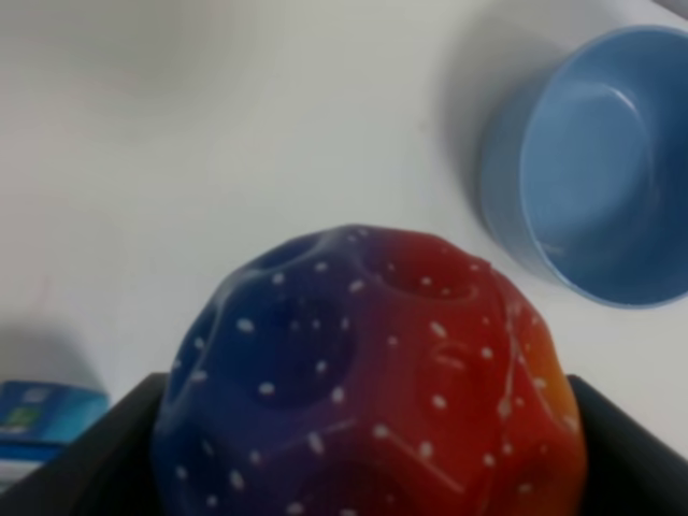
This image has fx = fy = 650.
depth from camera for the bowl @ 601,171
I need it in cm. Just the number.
28.6
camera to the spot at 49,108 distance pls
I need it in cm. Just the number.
24.1
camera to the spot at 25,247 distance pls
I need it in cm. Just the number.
24.2
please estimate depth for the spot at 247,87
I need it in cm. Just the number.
25.8
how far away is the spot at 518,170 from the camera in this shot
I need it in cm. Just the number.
23.7
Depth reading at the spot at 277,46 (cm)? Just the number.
25.9
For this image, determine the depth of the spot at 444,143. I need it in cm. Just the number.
27.8
